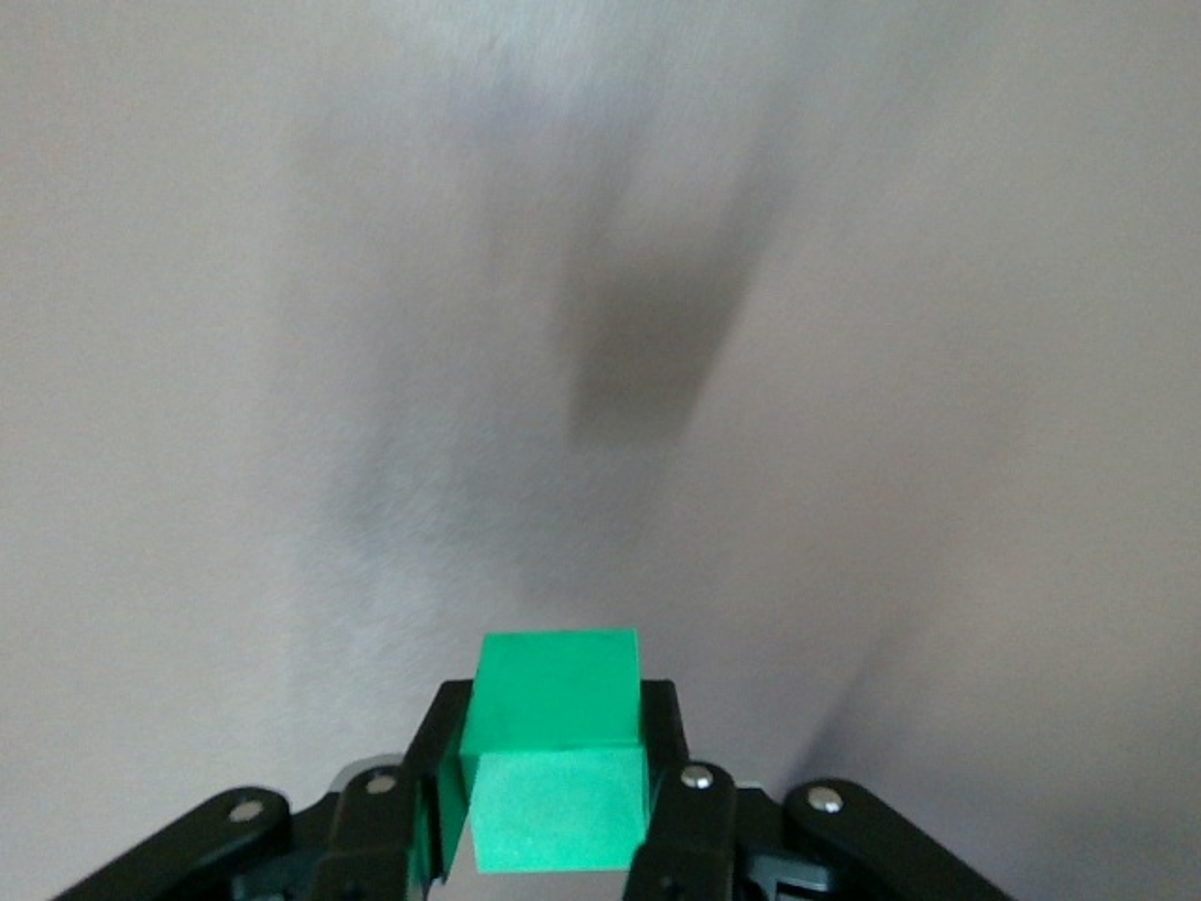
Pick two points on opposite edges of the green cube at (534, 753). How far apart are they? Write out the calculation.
Physical size ≈ 3.3 cm
Endpoints: (461, 758), (642, 746)
Size in the image = sqrt((642 - 461)^2 + (758 - 746)^2) = 181 px
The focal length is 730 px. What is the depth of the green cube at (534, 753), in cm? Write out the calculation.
Distance = focal length * physical size / size in the image = 730 * 3.3 / 181 = 13.3 cm
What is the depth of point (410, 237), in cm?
19.9
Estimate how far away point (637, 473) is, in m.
0.236
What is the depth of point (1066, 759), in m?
0.313
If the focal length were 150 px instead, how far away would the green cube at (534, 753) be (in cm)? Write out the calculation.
Distance = focal length * physical size / size in the image = 150 * 3.3 / 181 = 2.7 cm
